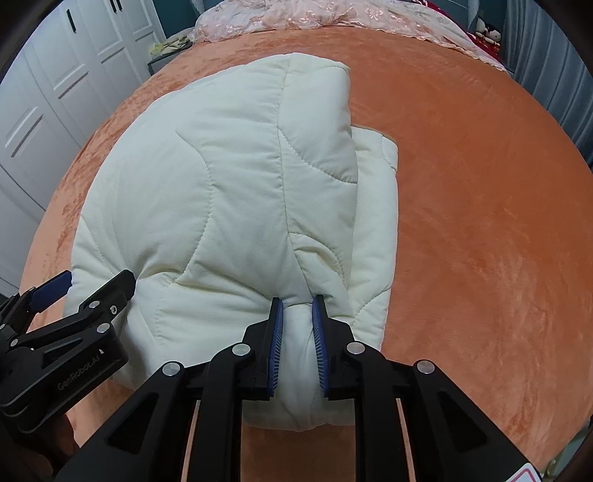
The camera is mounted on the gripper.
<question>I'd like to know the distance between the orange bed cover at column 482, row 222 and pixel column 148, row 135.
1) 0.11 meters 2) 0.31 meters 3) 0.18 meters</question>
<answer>2</answer>
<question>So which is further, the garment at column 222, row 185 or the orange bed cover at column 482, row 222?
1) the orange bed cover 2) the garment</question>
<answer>1</answer>
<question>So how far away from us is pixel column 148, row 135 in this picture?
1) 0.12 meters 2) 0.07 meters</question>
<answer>1</answer>
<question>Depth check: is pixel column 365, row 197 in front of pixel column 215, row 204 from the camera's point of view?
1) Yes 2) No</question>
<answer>2</answer>
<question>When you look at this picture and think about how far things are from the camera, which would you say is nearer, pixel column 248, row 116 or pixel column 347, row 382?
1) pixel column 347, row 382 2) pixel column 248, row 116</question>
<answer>1</answer>
